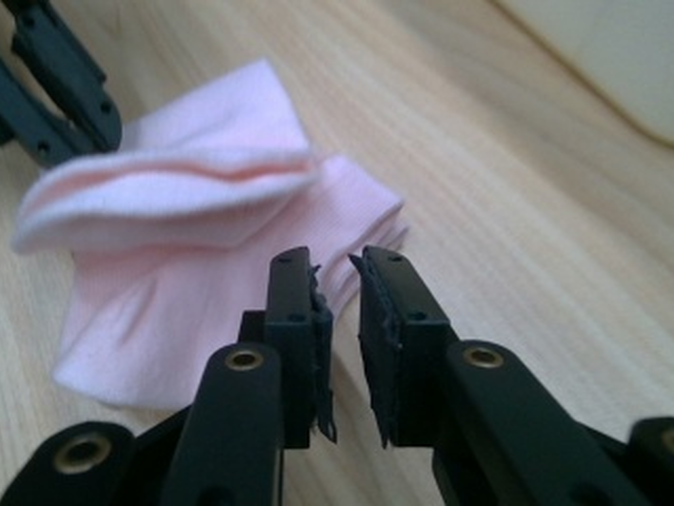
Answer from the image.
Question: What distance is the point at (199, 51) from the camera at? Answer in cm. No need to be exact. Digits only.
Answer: 18

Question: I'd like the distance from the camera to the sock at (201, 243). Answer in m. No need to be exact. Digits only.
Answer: 0.11

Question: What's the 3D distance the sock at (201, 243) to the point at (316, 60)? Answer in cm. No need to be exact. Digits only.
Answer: 10

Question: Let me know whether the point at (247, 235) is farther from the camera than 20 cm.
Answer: No

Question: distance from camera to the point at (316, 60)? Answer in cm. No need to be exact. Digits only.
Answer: 18

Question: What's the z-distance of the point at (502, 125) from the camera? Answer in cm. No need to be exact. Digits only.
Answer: 17

